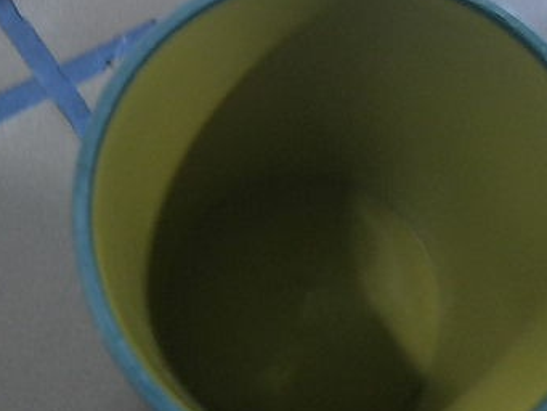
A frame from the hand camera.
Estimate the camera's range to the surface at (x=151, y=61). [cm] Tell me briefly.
The range from the camera to the surface at (x=151, y=61) is 11 cm.
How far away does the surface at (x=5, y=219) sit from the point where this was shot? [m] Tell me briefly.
The surface at (x=5, y=219) has a depth from the camera of 0.23 m.
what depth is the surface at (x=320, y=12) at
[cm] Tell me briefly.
The distance between the lens and the surface at (x=320, y=12) is 13 cm.
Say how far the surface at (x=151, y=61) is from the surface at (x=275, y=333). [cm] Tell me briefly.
From the surface at (x=151, y=61) to the surface at (x=275, y=333) it is 9 cm.
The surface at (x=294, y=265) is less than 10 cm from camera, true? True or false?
False.
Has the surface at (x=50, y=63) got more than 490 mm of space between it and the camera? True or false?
False.
